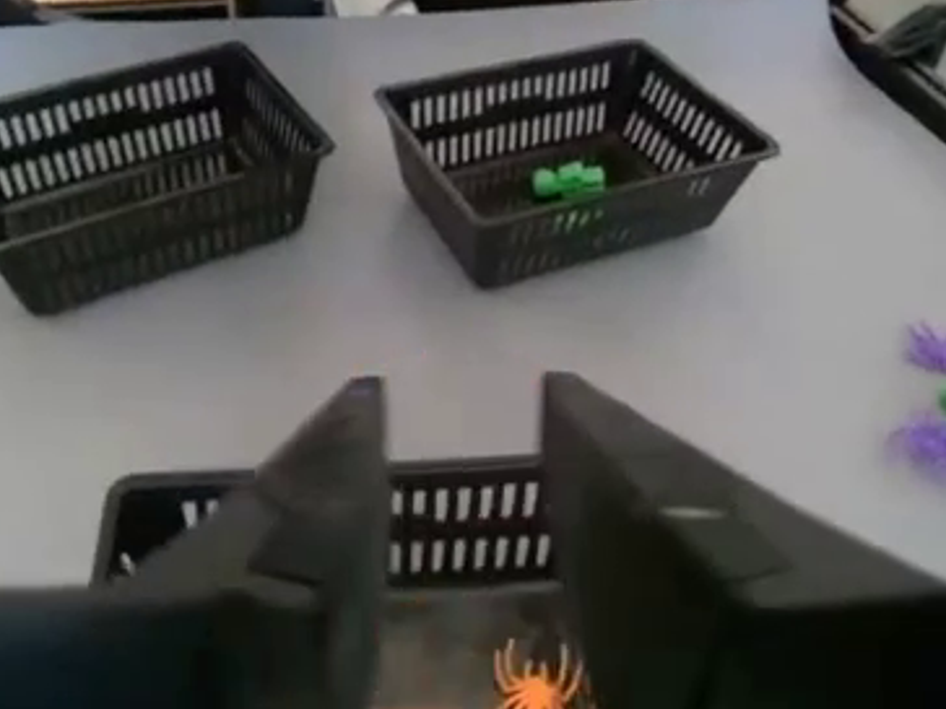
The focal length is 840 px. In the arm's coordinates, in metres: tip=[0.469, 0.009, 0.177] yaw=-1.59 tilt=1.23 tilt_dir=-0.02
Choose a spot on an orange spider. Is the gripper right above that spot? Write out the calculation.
Orange spider: pixel (536, 697)
Where the gripper would land: below the picture
Gap right in the picture ≈ 0.038 m
Gap up in the picture ≈ 0.038 m
Picture right, in the arm's axes = (cos(yaw), sin(yaw)) = (cos(-1.59), sin(-1.59)) = (-0.019, -1.000)
Picture up, in the arm's axes = (-sin(yaw), cos(yaw)) = (1.000, -0.019)
Move = gap right * picture right + gap up * picture up = 0.038 * (-0.019, -1.000) + 0.038 * (1.000, -0.019) = (0.037, -0.039) m
New position = tip + move = (0.469, 0.009) + (0.037, -0.039) = (0.506, -0.030) m
Distance to move = sqrt(0.037^2 + (-0.039)^2) = 0.054 m
Lined up (within 0.02 m)? 0.054 >= 0.02, so no
